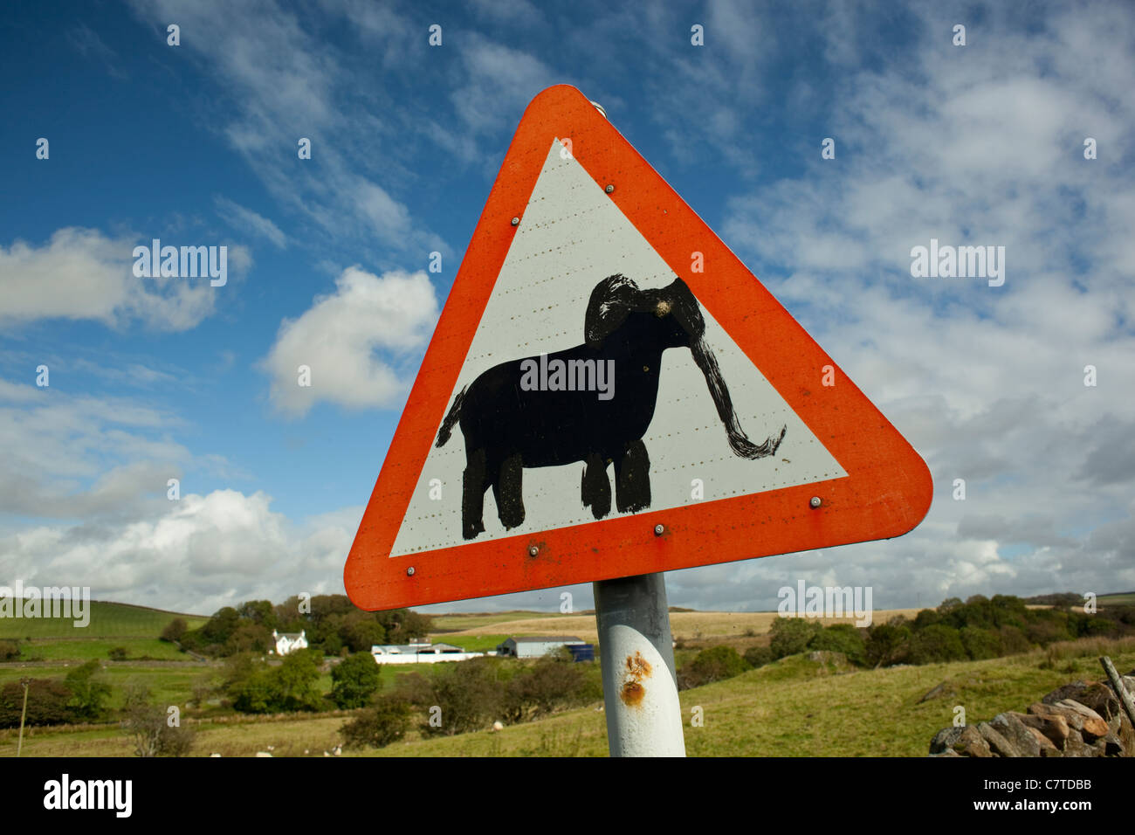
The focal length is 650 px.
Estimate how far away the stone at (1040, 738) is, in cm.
516.4
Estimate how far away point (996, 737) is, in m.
5.25
